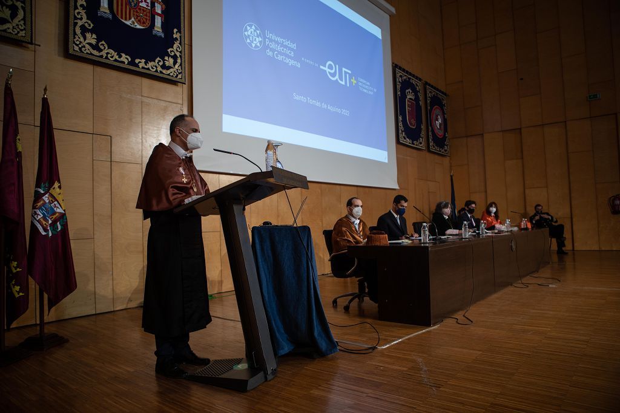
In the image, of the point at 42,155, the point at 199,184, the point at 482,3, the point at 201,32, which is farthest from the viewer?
the point at 482,3

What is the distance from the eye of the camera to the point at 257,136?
472cm

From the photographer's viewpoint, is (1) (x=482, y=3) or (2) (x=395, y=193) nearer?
(2) (x=395, y=193)

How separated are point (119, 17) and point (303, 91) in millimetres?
2302

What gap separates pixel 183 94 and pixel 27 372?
3.04 m

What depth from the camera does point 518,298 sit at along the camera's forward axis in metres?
3.78

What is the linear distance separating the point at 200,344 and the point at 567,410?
199cm

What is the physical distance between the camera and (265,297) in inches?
86.1

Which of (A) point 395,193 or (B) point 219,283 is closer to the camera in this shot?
(B) point 219,283

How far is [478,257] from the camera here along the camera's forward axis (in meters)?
3.73

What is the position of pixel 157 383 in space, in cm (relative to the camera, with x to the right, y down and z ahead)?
(-73, 84, 195)

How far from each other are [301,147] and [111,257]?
2616mm

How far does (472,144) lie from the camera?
9812mm

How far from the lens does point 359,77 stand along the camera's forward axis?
6613 millimetres

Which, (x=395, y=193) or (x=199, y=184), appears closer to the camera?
(x=199, y=184)

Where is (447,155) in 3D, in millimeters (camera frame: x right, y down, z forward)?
(3289, -1234, 9828)

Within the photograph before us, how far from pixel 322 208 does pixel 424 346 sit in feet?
12.0

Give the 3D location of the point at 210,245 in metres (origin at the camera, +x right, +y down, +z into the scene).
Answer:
(-1.10, 0.43, 4.51)

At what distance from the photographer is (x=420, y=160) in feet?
28.7

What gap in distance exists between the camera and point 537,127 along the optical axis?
892cm

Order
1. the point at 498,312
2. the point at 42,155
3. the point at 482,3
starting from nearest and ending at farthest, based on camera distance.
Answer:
the point at 42,155, the point at 498,312, the point at 482,3

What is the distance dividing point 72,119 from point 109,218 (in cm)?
91

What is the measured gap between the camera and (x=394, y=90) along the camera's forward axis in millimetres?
7945
